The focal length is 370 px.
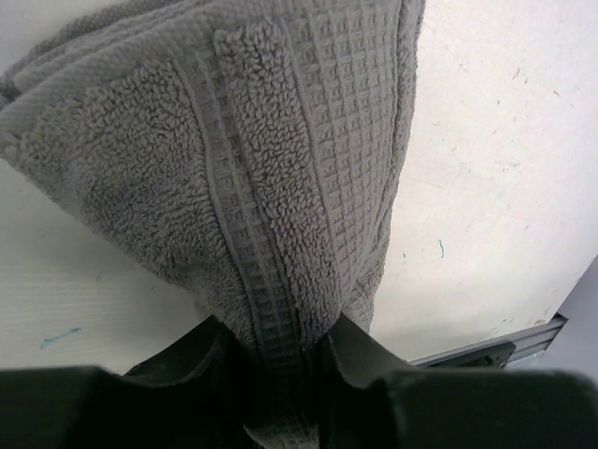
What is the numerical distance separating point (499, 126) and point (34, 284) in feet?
0.920

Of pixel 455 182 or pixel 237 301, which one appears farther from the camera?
pixel 455 182

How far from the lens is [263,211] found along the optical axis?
0.090 metres

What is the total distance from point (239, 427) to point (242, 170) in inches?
2.69

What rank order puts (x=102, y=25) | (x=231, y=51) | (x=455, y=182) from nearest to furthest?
1. (x=231, y=51)
2. (x=102, y=25)
3. (x=455, y=182)

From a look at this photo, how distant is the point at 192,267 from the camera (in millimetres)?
97

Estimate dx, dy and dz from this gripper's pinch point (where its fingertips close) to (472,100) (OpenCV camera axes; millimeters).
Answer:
(111, -102, 74)

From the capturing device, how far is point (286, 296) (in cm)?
9.5

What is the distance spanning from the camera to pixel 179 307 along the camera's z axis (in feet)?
0.595

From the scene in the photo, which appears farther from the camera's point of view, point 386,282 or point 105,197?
point 386,282

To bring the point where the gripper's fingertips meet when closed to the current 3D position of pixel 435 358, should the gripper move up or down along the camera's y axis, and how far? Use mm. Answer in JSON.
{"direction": "down", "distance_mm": 120}

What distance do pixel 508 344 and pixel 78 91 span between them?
58.2 centimetres

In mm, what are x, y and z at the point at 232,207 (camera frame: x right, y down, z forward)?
(-18, -5, 89)

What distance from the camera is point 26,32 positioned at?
0.104 meters

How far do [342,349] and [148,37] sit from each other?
82 millimetres

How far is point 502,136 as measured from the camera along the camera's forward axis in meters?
0.259

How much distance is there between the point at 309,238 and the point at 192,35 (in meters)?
0.054

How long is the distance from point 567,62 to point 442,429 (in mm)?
317

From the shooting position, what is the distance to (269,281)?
9.4cm

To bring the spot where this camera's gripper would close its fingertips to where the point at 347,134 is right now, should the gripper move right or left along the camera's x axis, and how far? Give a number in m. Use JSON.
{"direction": "right", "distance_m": 0.019}

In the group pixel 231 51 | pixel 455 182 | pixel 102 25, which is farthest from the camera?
pixel 455 182

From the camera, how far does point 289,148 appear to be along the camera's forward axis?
8.8 centimetres

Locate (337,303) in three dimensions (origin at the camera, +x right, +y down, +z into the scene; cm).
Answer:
(0.9, 2.2, 10.4)

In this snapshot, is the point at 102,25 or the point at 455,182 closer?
the point at 102,25

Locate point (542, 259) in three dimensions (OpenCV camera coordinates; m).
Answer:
(0.285, 0.038, 0.434)

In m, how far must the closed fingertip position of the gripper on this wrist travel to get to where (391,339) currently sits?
0.209

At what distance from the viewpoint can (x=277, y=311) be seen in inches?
3.78
